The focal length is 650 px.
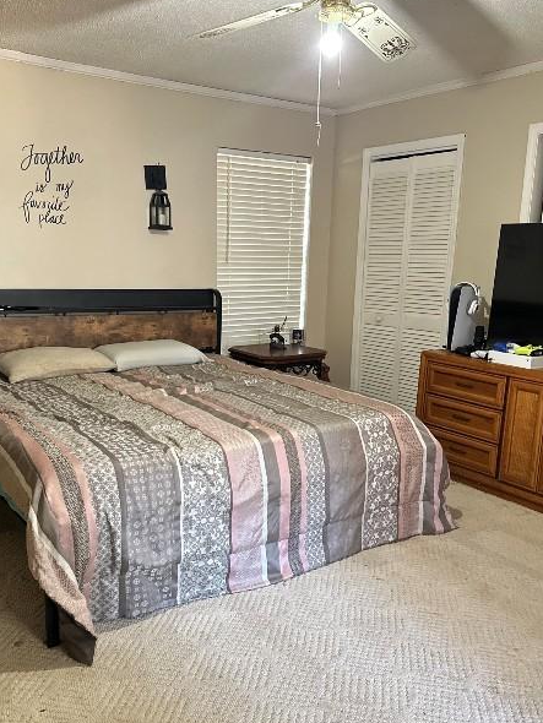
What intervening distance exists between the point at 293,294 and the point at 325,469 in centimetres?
272

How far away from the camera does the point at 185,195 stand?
15.1ft

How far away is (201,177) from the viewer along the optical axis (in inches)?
183

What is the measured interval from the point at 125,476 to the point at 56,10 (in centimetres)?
230

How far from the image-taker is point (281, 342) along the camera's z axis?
16.2 ft

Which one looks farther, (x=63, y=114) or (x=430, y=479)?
(x=63, y=114)

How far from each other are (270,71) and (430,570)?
3.09 metres

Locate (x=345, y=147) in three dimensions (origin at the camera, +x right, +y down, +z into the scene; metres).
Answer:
(0.58, -1.68, 5.19)

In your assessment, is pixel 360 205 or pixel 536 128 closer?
pixel 536 128

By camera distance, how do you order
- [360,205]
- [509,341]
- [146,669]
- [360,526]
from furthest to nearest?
[360,205], [509,341], [360,526], [146,669]

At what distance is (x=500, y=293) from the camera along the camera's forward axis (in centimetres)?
394

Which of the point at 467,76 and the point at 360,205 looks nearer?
the point at 467,76

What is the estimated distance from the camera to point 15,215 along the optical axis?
3.96 meters

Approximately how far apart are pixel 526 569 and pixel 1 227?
343 centimetres

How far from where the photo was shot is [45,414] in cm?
285

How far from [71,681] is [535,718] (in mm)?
1436

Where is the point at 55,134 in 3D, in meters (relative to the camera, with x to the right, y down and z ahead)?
(-1.34, -1.41, 4.04)

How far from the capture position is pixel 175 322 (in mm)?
4618

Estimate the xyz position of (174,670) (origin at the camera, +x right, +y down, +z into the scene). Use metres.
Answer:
(-0.32, 1.02, 2.10)

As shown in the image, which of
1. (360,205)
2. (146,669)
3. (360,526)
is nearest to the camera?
(146,669)

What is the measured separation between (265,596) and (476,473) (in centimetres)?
181

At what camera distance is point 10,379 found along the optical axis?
352cm

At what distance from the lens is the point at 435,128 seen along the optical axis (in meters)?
4.49
